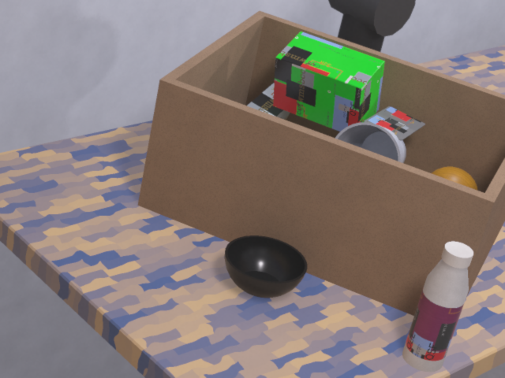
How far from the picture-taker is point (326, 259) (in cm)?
136.9

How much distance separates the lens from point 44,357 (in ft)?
6.641

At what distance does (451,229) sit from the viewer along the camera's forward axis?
1292mm

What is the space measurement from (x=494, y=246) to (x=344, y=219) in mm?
284

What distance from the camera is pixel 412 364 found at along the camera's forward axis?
126.7 centimetres

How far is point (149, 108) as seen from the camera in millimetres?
1895

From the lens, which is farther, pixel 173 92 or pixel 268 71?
pixel 268 71

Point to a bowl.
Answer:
(264,265)

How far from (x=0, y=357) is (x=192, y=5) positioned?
0.652 metres

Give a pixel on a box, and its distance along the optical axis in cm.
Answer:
(327, 82), 147.5 cm

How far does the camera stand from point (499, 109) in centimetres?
152.1

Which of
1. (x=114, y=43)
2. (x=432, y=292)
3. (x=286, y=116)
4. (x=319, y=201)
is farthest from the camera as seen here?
(x=114, y=43)

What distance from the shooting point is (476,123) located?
1.541 meters

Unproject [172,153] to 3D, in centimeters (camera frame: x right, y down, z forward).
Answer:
(-9.4, -4.2, 139.4)

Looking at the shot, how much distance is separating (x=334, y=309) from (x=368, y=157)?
176mm

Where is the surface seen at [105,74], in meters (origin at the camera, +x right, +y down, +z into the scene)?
(-0.221, -0.173, 1.794)

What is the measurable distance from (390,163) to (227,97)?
0.349 metres

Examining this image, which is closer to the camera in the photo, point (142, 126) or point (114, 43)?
point (142, 126)

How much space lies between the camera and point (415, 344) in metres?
1.258
